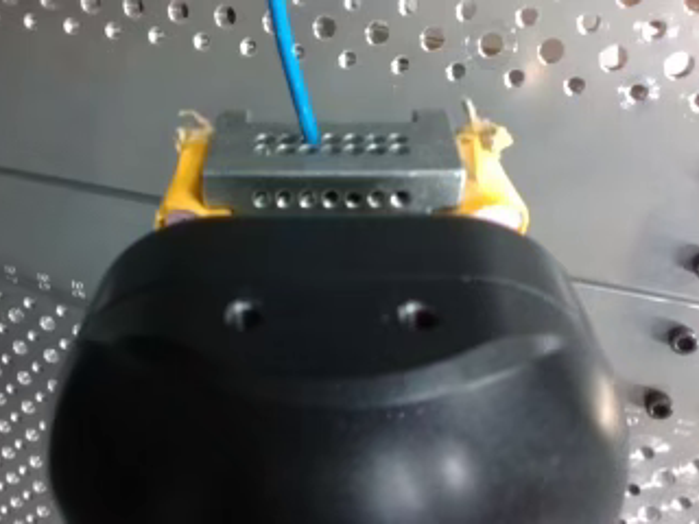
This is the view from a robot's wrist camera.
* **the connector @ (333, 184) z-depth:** 4.6 inches
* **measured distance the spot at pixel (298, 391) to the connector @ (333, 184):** 2.2 inches
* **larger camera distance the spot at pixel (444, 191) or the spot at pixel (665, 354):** The spot at pixel (665, 354)
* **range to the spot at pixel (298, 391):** 2.7 inches
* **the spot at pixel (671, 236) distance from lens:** 9.5 inches
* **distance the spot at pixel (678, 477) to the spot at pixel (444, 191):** 8.8 inches
